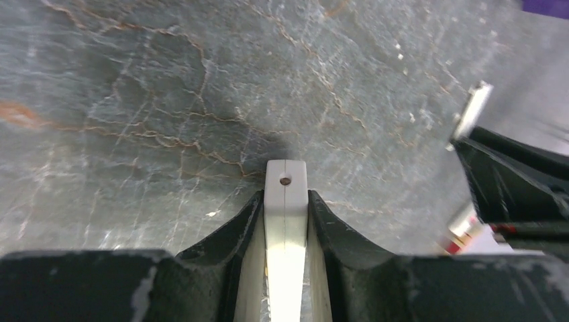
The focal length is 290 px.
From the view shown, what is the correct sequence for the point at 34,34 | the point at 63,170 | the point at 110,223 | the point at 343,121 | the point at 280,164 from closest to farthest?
1. the point at 34,34
2. the point at 63,170
3. the point at 110,223
4. the point at 280,164
5. the point at 343,121

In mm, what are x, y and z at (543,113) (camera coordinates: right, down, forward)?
(365, -69, 413)

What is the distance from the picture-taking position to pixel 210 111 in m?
0.113

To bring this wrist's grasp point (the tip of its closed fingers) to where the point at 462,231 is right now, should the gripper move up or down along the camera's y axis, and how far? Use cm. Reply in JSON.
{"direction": "down", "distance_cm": 9.7}

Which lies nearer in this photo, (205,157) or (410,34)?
(205,157)

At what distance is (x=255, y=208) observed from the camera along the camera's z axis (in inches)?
4.48

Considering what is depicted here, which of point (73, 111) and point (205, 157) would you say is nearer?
point (73, 111)

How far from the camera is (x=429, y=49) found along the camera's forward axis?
17.3cm

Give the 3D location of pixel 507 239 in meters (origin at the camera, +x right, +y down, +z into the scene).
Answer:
(0.186, 0.066, 0.244)

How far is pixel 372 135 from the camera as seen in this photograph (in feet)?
0.619

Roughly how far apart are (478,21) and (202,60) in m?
0.182

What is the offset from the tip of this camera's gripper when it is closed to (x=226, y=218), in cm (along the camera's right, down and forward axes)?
(-3.1, 1.1, 0.3)

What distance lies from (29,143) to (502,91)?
1.137 feet

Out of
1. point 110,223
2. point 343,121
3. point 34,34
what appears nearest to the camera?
point 34,34

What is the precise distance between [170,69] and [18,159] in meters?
0.052

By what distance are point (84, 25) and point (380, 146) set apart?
174 mm

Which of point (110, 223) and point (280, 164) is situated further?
point (280, 164)

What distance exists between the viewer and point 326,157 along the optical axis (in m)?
0.173

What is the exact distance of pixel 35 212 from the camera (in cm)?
9.7

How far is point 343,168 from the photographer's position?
0.626 feet

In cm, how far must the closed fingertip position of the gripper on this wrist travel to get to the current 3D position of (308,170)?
2.8

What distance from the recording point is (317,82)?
0.449 ft

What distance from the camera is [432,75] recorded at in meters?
0.190

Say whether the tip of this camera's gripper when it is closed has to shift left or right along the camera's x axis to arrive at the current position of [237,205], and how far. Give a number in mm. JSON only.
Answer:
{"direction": "left", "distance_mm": 25}

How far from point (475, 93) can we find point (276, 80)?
20.4 cm

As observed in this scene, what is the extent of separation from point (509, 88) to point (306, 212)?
0.281 m

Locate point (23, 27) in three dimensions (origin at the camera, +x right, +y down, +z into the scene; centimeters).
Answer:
(-6.6, -3.4, 7.2)
